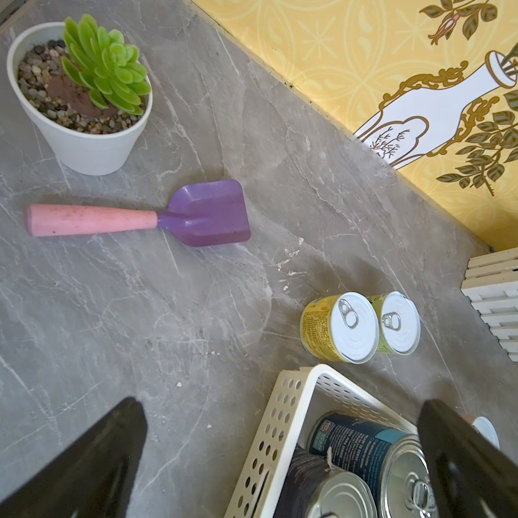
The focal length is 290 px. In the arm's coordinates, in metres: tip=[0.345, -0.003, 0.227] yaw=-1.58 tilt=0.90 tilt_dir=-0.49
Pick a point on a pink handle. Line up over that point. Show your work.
Pink handle: pixel (48, 220)
Going straight down, the gripper lands at: (160, 369)
Offset right in the picture: about -0.105 m
Offset up in the picture: about 0.112 m
Picture right, in the arm's axes = (cos(yaw), sin(yaw)) = (cos(-1.58), sin(-1.58)) = (-0.009, -1.000)
Picture up, in the arm's axes = (-sin(yaw), cos(yaw)) = (1.000, -0.009)
Move = offset right * picture right + offset up * picture up = -0.105 * (-0.009, -1.000) + 0.112 * (1.000, -0.009) = (0.113, 0.104) m
Target = tip + move = (0.345, -0.003) + (0.113, 0.104) = (0.458, 0.101) m
Distance to move = sqrt(0.113^2 + 0.104^2) = 0.154 m
Already lined up (within 0.02 m)? 0.154 >= 0.02, so no
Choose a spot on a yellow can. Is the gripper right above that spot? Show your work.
Yellow can: pixel (339, 320)
Going straight down, the gripper lands at: (160, 369)
Offset right in the picture: about 0.176 m
Offset up in the picture: about 0.046 m
Picture right, in the arm's axes = (cos(yaw), sin(yaw)) = (cos(-1.58), sin(-1.58)) = (-0.009, -1.000)
Picture up, in the arm's axes = (-sin(yaw), cos(yaw)) = (1.000, -0.009)
Move = offset right * picture right + offset up * picture up = 0.176 * (-0.009, -1.000) + 0.046 * (1.000, -0.009) = (0.044, -0.176) m
Target = tip + move = (0.345, -0.003) + (0.044, -0.176) = (0.389, -0.179) m
Distance to move = sqrt(0.044^2 + (-0.176)^2) = 0.181 m
Lined up (within 0.02 m)? 0.181 >= 0.02, so no
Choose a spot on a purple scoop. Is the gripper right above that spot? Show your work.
Purple scoop: pixel (204, 216)
Going straight down, the gripper lands at: (160, 369)
Offset right in the picture: about 0.027 m
Offset up in the picture: about 0.150 m
Picture right, in the arm's axes = (cos(yaw), sin(yaw)) = (cos(-1.58), sin(-1.58)) = (-0.009, -1.000)
Picture up, in the arm's axes = (-sin(yaw), cos(yaw)) = (1.000, -0.009)
Move = offset right * picture right + offset up * picture up = 0.027 * (-0.009, -1.000) + 0.150 * (1.000, -0.009) = (0.150, -0.028) m
Target = tip + move = (0.345, -0.003) + (0.150, -0.028) = (0.495, -0.031) m
Distance to move = sqrt(0.150^2 + (-0.028)^2) = 0.153 m
Lined up (within 0.02 m)? 0.153 >= 0.02, so no
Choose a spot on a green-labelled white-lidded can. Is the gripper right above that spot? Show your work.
Green-labelled white-lidded can: pixel (400, 326)
Going straight down, the gripper lands at: (160, 369)
Offset right in the picture: about 0.278 m
Offset up in the picture: about 0.044 m
Picture right, in the arm's axes = (cos(yaw), sin(yaw)) = (cos(-1.58), sin(-1.58)) = (-0.009, -1.000)
Picture up, in the arm's axes = (-sin(yaw), cos(yaw)) = (1.000, -0.009)
Move = offset right * picture right + offset up * picture up = 0.278 * (-0.009, -1.000) + 0.044 * (1.000, -0.009) = (0.041, -0.278) m
Target = tip + move = (0.345, -0.003) + (0.041, -0.278) = (0.386, -0.281) m
Distance to move = sqrt(0.041^2 + (-0.278)^2) = 0.281 m
Lined up (within 0.02 m)? 0.281 >= 0.02, so no
